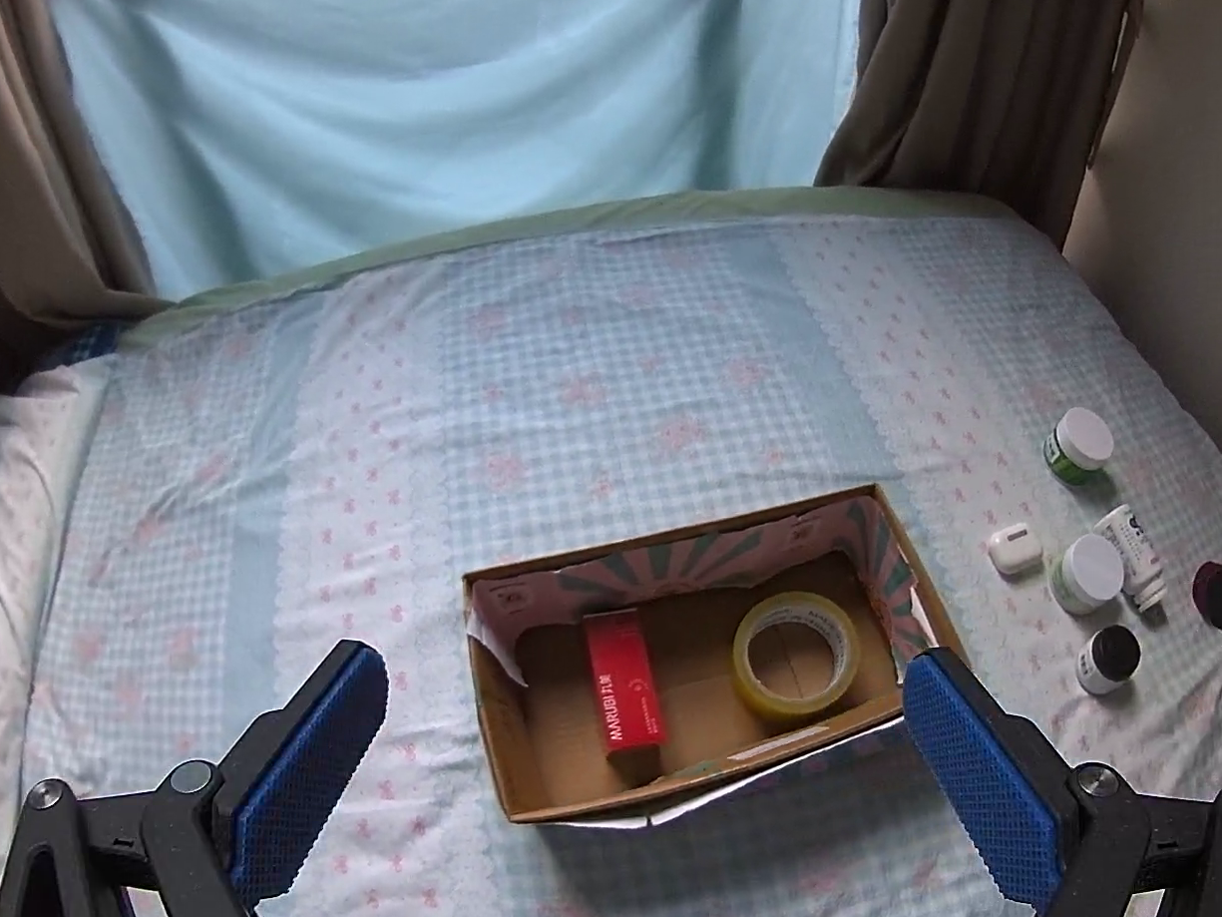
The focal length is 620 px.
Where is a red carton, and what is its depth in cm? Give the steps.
Pixel: (626, 697)
Edge pixels: (597, 703), (657, 690)
Size in the image = √((657 − 597)² + (703 − 690)²) = 61 px
Real size ≈ 4.3 cm
Depth = focal length × real size / size in the image = 620 × 4.3 / 61 = 43.7 cm
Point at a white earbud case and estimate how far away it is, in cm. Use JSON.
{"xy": [1016, 550], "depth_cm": 49.8}
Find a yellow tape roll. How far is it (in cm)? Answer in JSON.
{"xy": [796, 655], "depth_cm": 46.7}
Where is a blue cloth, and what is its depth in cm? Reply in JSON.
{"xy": [449, 64], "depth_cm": 75.5}
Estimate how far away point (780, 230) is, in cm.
76.5
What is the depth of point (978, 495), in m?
0.550
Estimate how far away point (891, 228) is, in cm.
77.9
